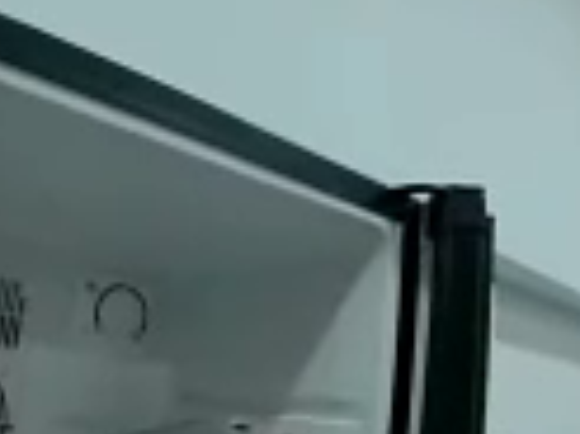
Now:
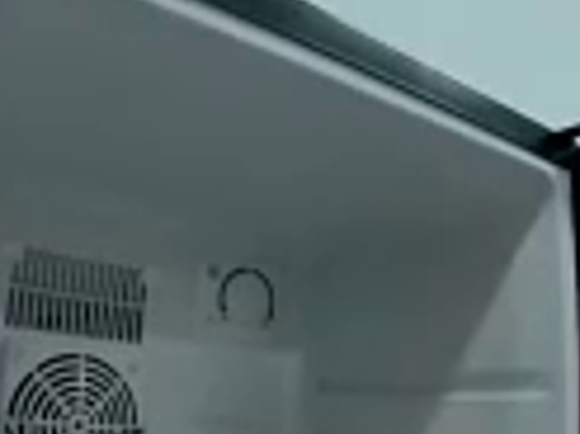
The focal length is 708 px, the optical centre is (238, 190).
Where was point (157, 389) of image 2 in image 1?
[29, 390]
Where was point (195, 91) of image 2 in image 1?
[47, 144]
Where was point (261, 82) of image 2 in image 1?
[100, 142]
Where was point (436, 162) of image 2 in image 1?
[271, 212]
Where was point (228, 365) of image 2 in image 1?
[99, 373]
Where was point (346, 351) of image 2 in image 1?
[207, 368]
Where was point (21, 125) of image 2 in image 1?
out of view
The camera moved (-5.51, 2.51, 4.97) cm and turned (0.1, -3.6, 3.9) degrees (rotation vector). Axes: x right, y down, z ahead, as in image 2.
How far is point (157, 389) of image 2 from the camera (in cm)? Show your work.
In image 1: (29, 390)
Lens distortion: too large to triangulate
Depth ≈ 43.6 cm
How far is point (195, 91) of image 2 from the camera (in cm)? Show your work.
In image 1: (47, 144)
Lens distortion: small
Corrected for the turn = (47, 144) rotated by (-0.1, 3.6, -3.9) degrees = (91, 157)
Shift in x = 91 - 195 = -104 px
Pixels from centre = 91 - 238 = -147 px
Depth = (focal length · move right - pixels from centre · move ahead) / shift = (708 · (-5.51) - (-147) · 4.97) / (-104) = (-3901.08 - (-730.59)) / (-104) = -3170.49 / (-104) = 30.5 cm
